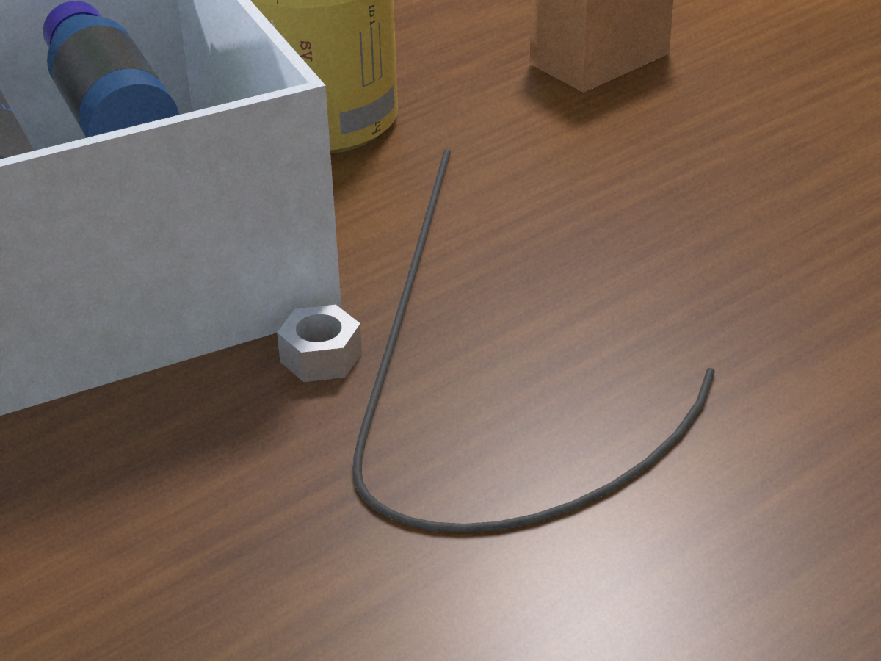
What is the distance between the bottle near (102, 71) and point (269, 396), measured point to point? (in centimetres) Roughly is fine. Tell me briefly. Close to 16cm.
Judging from the image, how far is the nut near (319, 343) from point (711, 92)? (in centimetres) Roughly is fine. Tell me briefly. ~32cm
How far is the bottle near (102, 71) from where the picture was taken? (in centimetres) Roughly is fine. Tell me briefly. Depth: 74cm.
Distance from camera: which is greater, point (711, 92) or the nut near (319, 343)? Tell me briefly. I'd go with point (711, 92).
Point (106, 92) is how far from the camera? (in centimetres) Roughly is fine. Tell me briefly. Looks like 73cm.
If I'm looking through this camera, how far away is point (289, 227)? (in centimetres) Roughly is fine. Tell me briefly. 73cm from the camera.
What's the camera's distance to point (649, 39)? (in centimetres) Roughly is fine. Tell me briefly. The camera is 94cm from point (649, 39).
Given point (184, 615) and point (269, 396), return the one closer to the camera. Tell me briefly. The closer one is point (184, 615).
